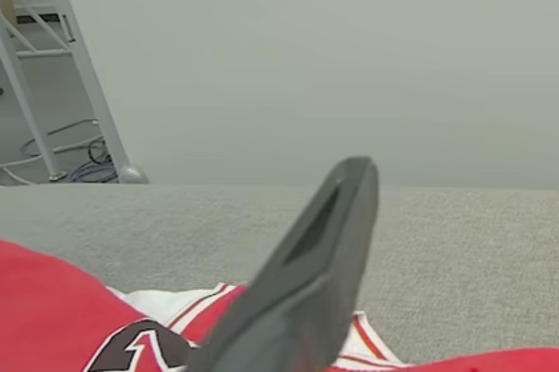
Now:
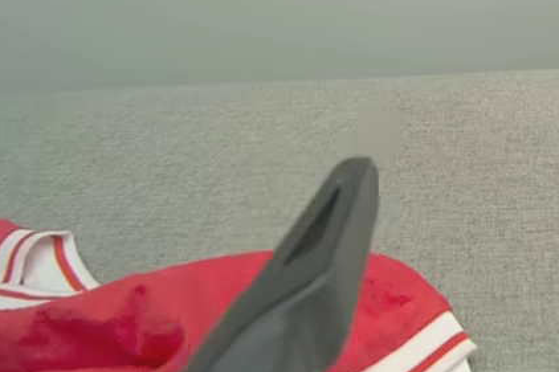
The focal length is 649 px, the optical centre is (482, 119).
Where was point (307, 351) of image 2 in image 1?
on the gripper
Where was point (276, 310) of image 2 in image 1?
on the gripper
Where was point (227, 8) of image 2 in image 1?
[427, 115]
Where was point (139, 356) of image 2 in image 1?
out of view
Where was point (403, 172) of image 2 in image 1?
out of view
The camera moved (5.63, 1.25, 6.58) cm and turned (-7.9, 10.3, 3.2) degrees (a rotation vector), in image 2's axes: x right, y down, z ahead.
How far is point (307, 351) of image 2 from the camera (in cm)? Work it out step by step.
Match in image 1: it moves with the camera, so can't triangulate
Estimated depth ≈ 7.8 cm
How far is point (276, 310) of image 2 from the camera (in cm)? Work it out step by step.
Match in image 1: it moves with the camera, so can't triangulate
Estimated depth ≈ 7.7 cm
